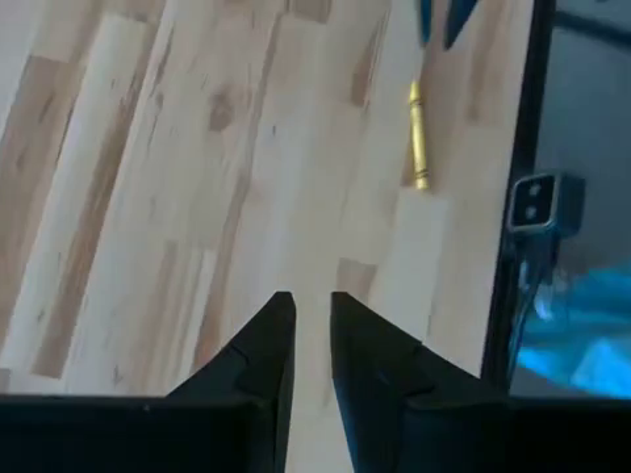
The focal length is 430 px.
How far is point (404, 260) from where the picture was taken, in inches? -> Roughly 13.9 inches.
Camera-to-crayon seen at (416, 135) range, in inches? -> Roughly 14.3 inches.
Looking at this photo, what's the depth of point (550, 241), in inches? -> Point (550, 241) sits about 13.1 inches away.
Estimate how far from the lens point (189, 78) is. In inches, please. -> Approximately 12.9 inches.
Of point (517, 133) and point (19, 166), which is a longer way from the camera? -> Point (517, 133) is the farther one.
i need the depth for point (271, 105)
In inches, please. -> About 13.4 inches from the camera.
